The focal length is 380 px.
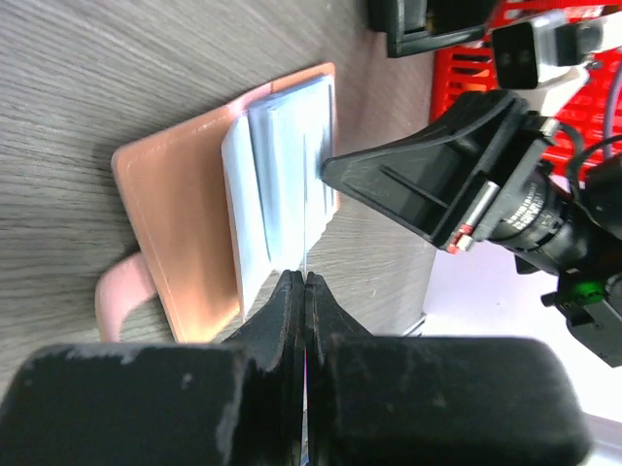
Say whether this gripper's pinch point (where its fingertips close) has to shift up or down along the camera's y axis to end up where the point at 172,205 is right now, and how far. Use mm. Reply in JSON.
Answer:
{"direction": "up", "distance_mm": 30}

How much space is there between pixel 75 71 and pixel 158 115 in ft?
0.107

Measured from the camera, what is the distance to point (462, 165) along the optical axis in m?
0.237

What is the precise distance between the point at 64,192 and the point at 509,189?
0.725 feet

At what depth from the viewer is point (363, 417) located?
0.030 m

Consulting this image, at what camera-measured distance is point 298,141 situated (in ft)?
0.659

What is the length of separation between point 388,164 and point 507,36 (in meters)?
0.120

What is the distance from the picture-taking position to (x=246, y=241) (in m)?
0.180

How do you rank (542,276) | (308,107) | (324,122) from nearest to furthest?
(308,107) → (324,122) → (542,276)

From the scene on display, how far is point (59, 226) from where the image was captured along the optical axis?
123 millimetres

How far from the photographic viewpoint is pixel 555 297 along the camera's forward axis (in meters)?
0.281

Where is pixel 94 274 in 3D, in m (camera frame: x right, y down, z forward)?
(-0.079, 0.014, 0.137)

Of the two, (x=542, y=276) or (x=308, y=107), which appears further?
(x=542, y=276)

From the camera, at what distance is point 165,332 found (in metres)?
0.174

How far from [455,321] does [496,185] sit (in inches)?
23.93

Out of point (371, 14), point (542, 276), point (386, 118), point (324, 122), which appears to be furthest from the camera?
point (542, 276)

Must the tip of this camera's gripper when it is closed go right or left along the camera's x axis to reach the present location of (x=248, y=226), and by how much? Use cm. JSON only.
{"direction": "left", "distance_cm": 2.7}

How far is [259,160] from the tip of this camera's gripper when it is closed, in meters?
0.065

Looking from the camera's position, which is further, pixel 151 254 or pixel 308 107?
pixel 308 107

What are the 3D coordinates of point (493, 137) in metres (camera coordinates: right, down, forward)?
(0.106, -0.057, 0.222)

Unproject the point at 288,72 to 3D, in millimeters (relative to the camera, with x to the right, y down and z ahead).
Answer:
(-13, -89, 207)

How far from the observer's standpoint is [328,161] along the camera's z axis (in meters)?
0.227

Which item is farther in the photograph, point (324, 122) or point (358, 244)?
point (358, 244)

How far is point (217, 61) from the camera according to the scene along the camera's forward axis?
163mm

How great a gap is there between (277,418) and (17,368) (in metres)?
0.112

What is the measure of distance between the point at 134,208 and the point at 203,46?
0.072 meters

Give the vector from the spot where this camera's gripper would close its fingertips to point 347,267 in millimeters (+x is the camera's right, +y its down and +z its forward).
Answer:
(36, 12, 205)
